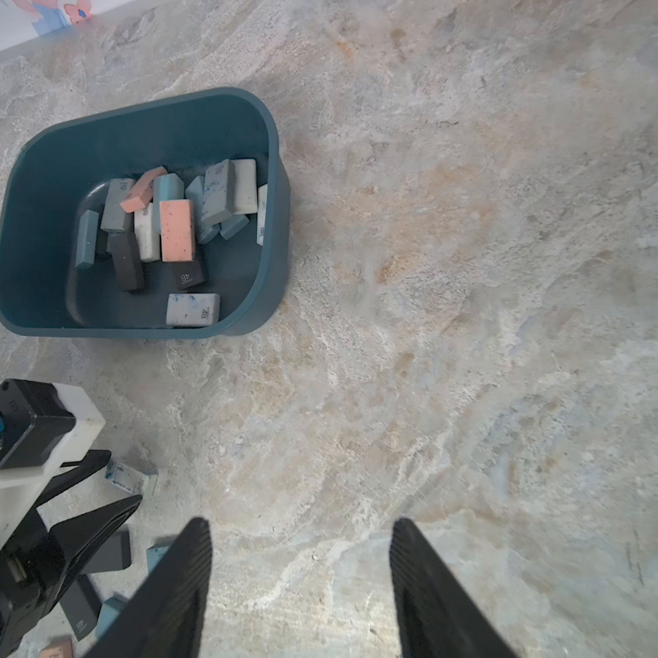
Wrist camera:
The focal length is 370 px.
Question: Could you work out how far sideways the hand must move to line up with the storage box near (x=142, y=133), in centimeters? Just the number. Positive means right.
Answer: -13.2

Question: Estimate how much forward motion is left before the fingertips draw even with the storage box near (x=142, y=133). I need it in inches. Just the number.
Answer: 10.5

